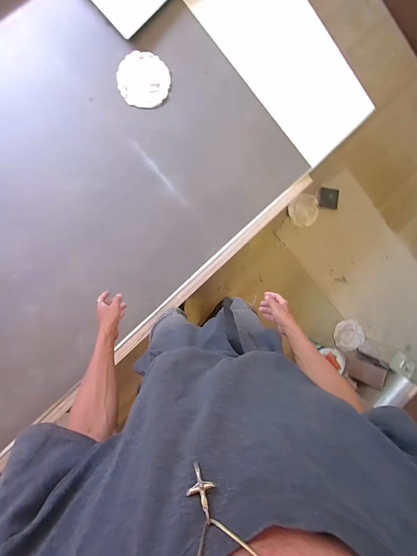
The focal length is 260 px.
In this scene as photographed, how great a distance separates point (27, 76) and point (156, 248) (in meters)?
0.74

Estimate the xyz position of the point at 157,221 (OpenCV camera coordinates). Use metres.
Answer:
(-0.207, -0.228, 1.074)

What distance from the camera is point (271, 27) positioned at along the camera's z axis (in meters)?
0.98

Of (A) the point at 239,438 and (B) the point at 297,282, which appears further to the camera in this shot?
(B) the point at 297,282

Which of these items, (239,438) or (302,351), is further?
(302,351)

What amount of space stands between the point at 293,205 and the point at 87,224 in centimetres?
105.2

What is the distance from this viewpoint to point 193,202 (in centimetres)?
107.4

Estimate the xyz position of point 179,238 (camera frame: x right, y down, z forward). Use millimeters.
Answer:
(-119, -165, 1092)

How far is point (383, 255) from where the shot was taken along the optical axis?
1528 mm

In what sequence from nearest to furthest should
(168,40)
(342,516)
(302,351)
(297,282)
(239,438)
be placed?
(342,516), (239,438), (302,351), (168,40), (297,282)

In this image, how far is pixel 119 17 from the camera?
89.3cm

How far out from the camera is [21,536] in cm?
18.2

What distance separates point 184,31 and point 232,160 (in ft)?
1.48

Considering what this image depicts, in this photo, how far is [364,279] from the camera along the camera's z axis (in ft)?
5.05

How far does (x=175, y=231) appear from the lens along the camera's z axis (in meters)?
1.08

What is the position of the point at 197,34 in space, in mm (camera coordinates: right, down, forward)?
(-37, -849, 922)

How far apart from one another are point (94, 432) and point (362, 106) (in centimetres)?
134.6

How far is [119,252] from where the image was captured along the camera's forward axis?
107.5 cm

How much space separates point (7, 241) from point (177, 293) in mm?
642

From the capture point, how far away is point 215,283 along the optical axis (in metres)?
1.42

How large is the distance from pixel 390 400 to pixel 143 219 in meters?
1.51

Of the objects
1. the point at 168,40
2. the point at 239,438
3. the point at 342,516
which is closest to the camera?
the point at 342,516
